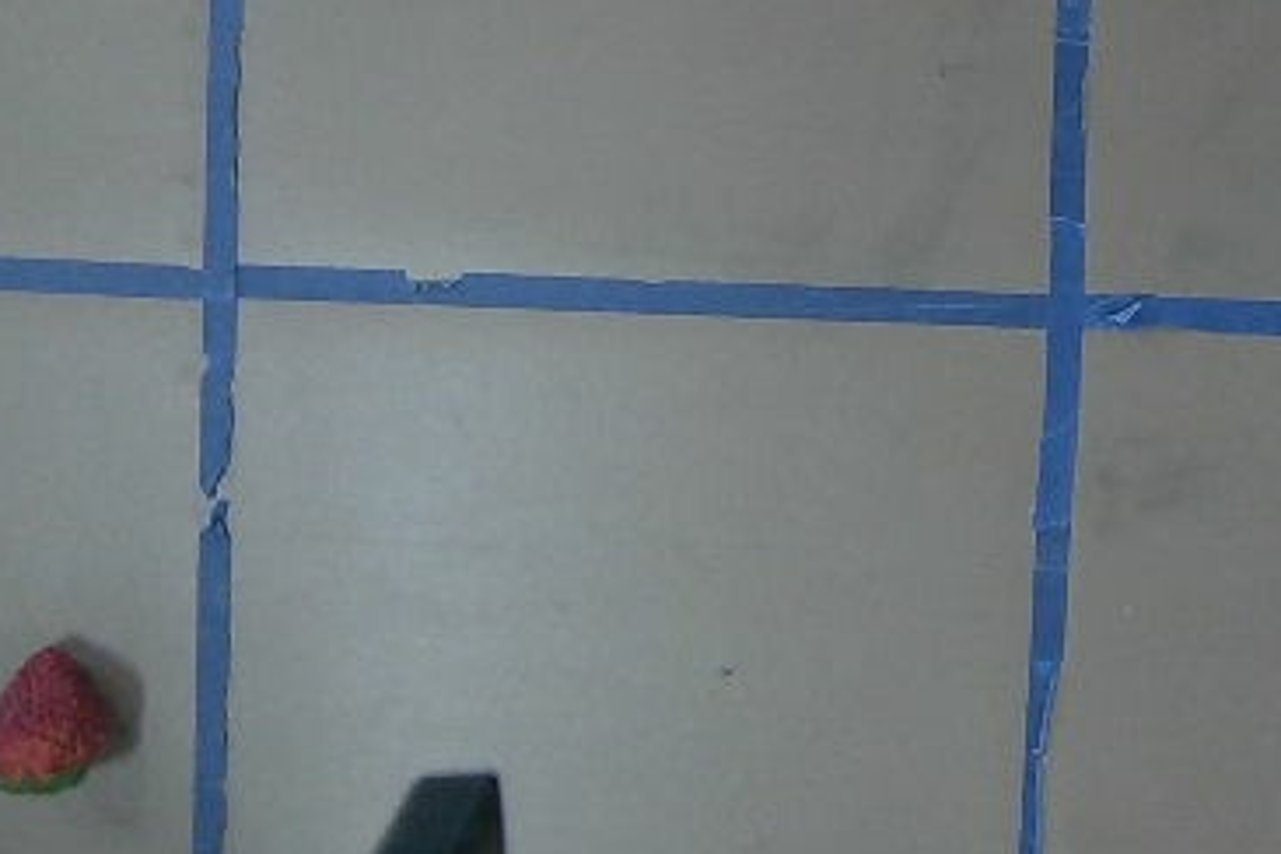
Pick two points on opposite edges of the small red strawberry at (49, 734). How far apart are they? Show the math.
Physical size ~ 3.3 cm
Edges: (5, 689), (86, 771)
Size in the image = sqrt((86 - 5)**2 + (771 - 689)**2) = 115 px
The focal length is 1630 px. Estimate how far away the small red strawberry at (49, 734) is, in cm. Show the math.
Depth = focal length * physical size / size in the image = 1630 * 3.3 / 115 = 46.8 cm
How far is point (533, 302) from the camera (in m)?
0.469
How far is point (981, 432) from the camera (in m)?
0.468
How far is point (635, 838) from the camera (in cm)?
47.8
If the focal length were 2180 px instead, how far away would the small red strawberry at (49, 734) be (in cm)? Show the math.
Depth = focal length * physical size / size in the image = 2180 * 3.3 / 115 = 62.6 cm
